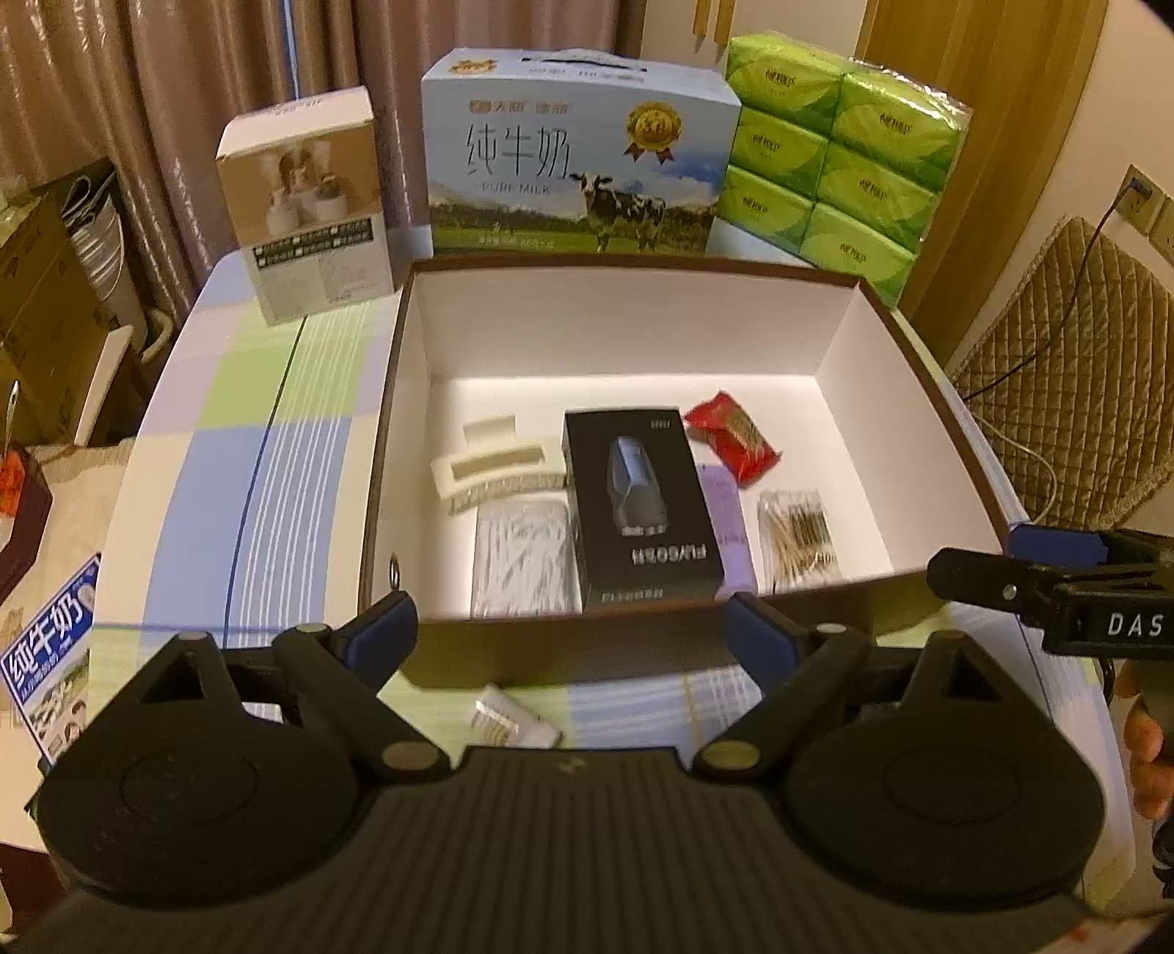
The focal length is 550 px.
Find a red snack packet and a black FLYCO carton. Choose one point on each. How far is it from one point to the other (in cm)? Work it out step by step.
Red snack packet: pixel (731, 436), depth: about 37.2 cm
Black FLYCO carton: pixel (639, 505), depth: about 31.1 cm
Difference in the image plane: about 8.5 cm
Depth difference = 37.2 - 31.1 = 6.1 cm
Distance = sqrt(difference in the image plane^2 + depth difference^2) = sqrt(8.5^2 + 6.1^2) = 10.5 cm
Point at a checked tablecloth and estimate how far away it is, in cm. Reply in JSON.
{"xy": [243, 469], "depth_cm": 35.5}
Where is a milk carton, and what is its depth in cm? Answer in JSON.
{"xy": [577, 153], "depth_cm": 41.3}
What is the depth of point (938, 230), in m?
0.64
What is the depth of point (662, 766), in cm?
5.8
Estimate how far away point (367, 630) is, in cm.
10.7
